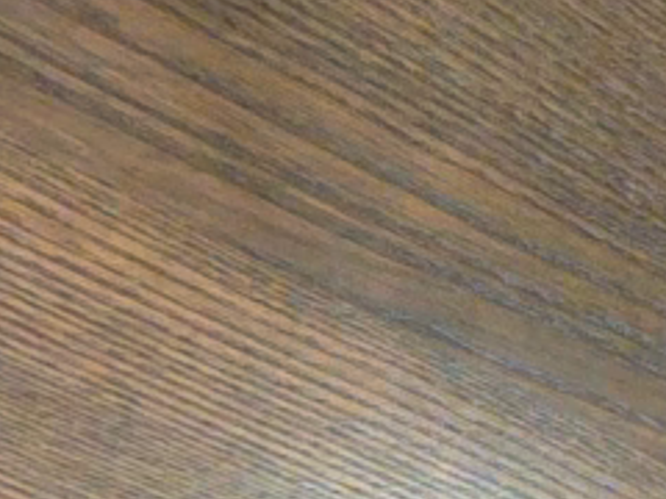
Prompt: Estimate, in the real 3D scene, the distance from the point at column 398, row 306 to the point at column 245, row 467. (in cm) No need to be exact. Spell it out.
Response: four centimetres

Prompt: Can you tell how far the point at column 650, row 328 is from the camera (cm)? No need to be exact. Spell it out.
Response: seventeen centimetres

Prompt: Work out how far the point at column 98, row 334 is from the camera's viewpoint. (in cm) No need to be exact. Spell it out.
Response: fifteen centimetres

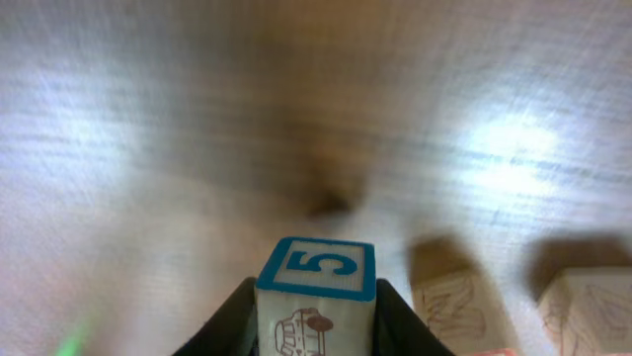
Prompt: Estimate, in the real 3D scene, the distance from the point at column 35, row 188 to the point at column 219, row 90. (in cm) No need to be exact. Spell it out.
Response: eight centimetres

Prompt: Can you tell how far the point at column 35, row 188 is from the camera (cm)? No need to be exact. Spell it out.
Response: eleven centimetres

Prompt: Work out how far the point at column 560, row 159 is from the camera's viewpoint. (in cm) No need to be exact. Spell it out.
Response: eight centimetres

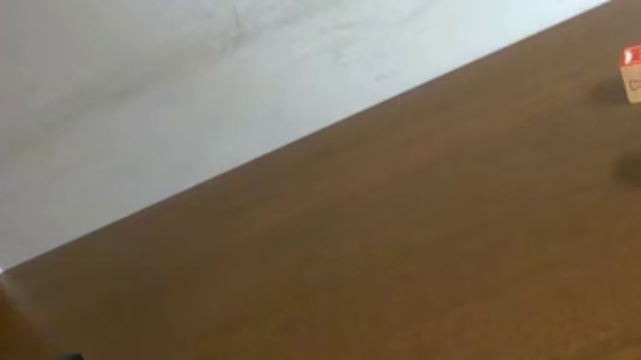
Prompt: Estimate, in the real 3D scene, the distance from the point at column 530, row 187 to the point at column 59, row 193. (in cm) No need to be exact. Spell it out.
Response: fifty-three centimetres

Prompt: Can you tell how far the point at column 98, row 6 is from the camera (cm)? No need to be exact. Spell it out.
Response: sixty centimetres

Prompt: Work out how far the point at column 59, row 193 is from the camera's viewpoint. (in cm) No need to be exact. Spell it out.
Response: seventy-one centimetres

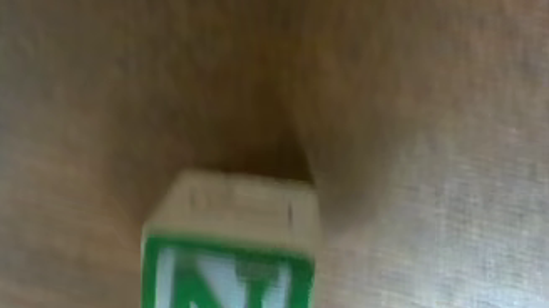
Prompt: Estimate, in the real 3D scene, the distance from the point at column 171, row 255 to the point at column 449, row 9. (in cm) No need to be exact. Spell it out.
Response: seven centimetres

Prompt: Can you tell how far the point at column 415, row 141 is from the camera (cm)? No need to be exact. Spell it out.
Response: eleven centimetres

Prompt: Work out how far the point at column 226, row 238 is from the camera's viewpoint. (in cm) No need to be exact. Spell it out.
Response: nine centimetres

